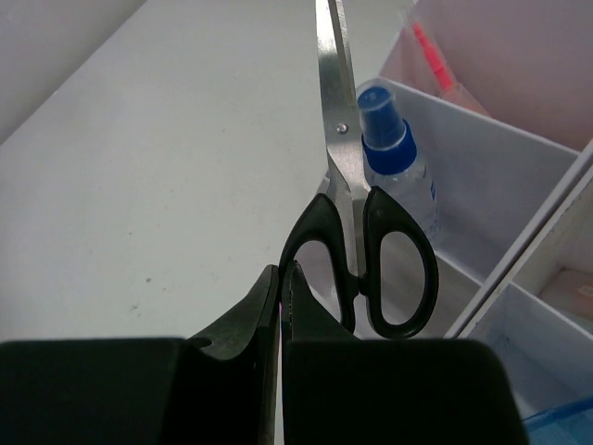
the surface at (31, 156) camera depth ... 570mm
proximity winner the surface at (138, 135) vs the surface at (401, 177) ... the surface at (401, 177)
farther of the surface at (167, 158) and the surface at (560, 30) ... the surface at (167, 158)
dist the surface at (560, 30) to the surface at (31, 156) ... 676mm
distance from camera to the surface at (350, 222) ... 143mm
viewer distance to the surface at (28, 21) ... 619mm
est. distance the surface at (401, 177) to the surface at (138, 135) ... 399mm
